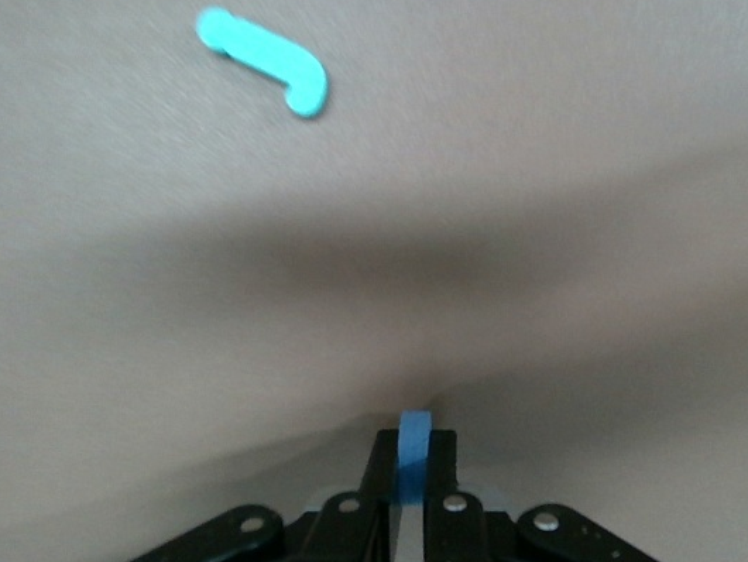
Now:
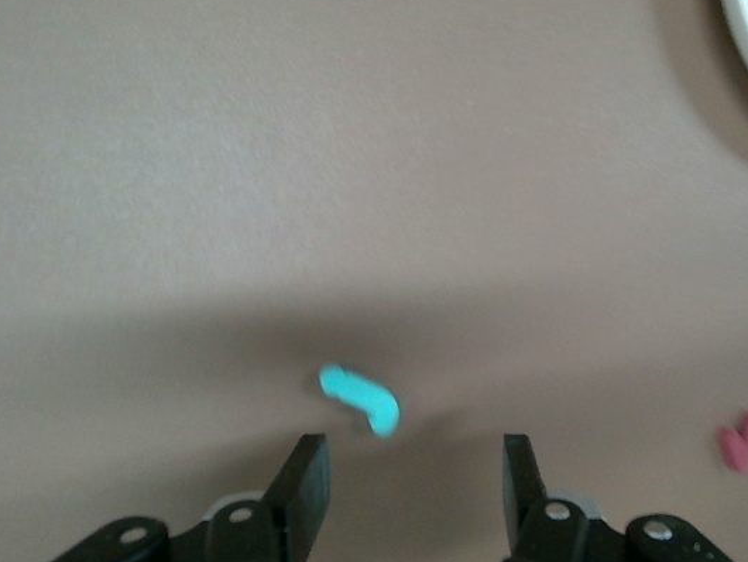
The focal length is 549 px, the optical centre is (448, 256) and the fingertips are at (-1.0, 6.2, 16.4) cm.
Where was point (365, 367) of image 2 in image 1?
[274, 20]
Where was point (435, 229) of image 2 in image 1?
out of view
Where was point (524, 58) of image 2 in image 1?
out of view
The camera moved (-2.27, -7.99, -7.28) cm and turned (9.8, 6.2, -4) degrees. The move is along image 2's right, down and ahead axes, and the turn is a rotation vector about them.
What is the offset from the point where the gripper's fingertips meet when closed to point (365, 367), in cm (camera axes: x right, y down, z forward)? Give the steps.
In image 1: (274, 20)
Lens distortion: small
Corrected for the turn = (274, 20) rotated by (-9.8, -6.2, 4) degrees = (232, 105)
Shift in y = 105 - 367 = -262 px
Pixels from centre = 105 - 256 = -151 px
Depth = (focal length × move down - pixels from centre × move ahead) / shift = (549 × (-7.99) - (-151) × (-7.28)) / (-262) = (-4386.51 - 1099.28) / (-262) = -5485.79 / (-262) = 20.9 cm
Right of the camera = (x - centre x) × depth / focal length = (365 - 448) × 20.9 / 549 = -3.2 cm
Down from the camera = (y - centre y) × depth / focal length = (367 - 256) × 20.9 / 549 = 4.2 cm
From the fingertips = (right, down, depth) - fingertips = (-3.2, 4.2, 20.9) - (-1.0, 6.2, 16.4) = (-2.2, -2.0, 4.5) cm
If I closed now, would that point be between the fingertips? no
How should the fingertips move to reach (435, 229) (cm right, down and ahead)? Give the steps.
In image 1: out of view, so can't triangulate
Estimated depth ≈ 22.2 cm
Right of the camera = (x - centre x) × depth / focal length = (435 - 448) × 22.2 / 549 = -0.5 cm
Down from the camera = (y - centre y) × depth / focal length = (229 - 256) × 22.2 / 549 = -1.1 cm
From the fingertips = (right, down, depth) - fingertips = (-0.5, -1.1, 22.2) - (-1.0, 6.2, 16.4) = (0.5, -7.3, 5.8) cm
If I closed now, would that point be between the fingertips? no
